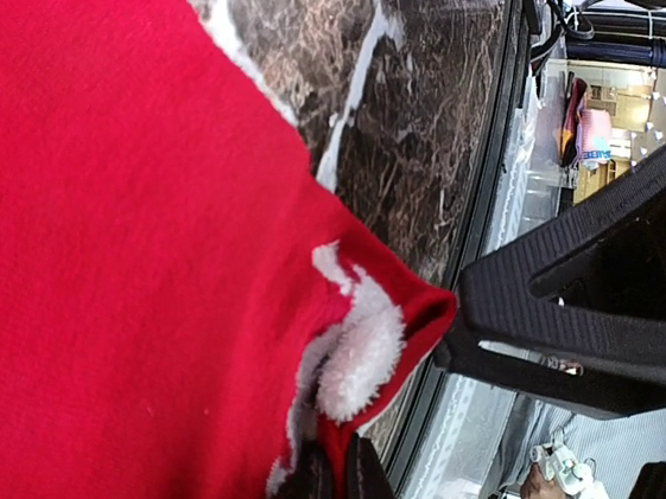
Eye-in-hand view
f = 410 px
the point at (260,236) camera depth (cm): 6.9
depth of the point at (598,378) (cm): 9.9
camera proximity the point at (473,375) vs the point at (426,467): point at (473,375)
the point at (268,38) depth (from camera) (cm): 6.8
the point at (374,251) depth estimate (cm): 9.4
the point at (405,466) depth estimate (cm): 18.1
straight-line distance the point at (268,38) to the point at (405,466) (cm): 19.1
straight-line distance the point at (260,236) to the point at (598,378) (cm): 10.4
